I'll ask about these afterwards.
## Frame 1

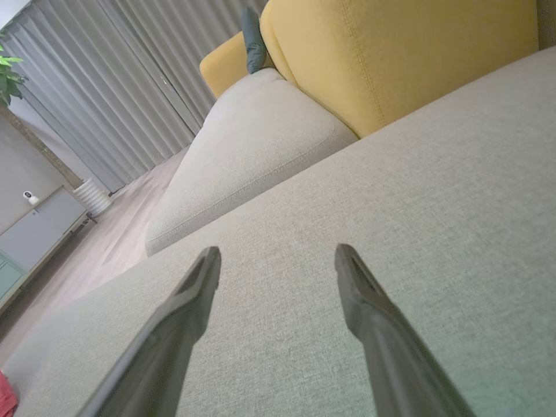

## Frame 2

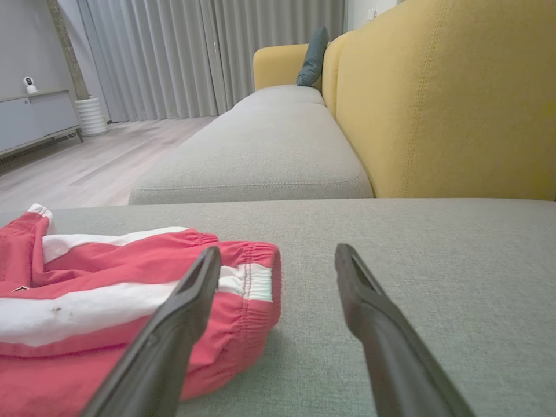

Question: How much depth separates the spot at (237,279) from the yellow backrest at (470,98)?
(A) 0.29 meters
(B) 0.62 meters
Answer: A

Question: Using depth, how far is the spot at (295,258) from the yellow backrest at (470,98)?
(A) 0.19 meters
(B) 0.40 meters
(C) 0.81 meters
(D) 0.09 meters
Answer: B

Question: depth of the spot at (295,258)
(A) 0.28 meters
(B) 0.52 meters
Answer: A

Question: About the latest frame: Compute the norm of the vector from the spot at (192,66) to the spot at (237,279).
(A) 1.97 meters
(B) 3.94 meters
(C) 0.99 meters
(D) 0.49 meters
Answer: B

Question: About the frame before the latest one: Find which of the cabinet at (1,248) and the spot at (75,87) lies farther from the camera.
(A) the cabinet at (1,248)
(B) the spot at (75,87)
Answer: B

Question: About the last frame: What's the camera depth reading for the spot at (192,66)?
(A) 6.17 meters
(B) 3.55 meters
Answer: B

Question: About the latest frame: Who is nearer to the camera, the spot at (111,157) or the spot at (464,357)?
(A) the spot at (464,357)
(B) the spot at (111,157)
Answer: A

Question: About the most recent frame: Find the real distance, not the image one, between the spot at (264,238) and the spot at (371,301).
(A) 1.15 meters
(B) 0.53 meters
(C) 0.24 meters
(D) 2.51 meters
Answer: C

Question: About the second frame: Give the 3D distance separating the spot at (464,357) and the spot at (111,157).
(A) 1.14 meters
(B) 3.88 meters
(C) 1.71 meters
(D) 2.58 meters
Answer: D

